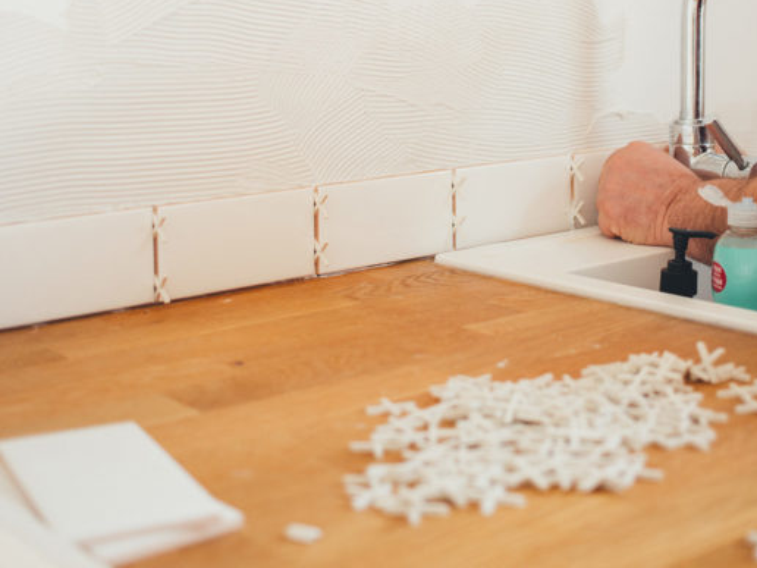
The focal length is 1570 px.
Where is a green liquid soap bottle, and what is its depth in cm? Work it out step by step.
Pixel: (744, 256)
Endpoints: (716, 187), (756, 310)
Span in the image = √((756 − 716)² + (310 − 187)²) = 129 px
Real span ≈ 11.4 cm
Depth = focal length × real span ÷ span in the image = 1570 × 11.4 ÷ 129 = 138.7 cm
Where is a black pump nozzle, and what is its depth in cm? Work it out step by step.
Pixel: (679, 264)
Endpoints: (675, 294), (688, 229)
Span in the image = √((688 − 675)² + (294 − 229)²) = 66 px
Real span ≈ 6.0 cm
Depth = focal length × real span ÷ span in the image = 1570 × 6.0 ÷ 66 = 142.7 cm
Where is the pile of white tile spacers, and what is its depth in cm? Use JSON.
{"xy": [537, 435], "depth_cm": 105.2}
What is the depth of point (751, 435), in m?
1.07
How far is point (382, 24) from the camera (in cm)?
148.8
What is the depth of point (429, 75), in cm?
153.2
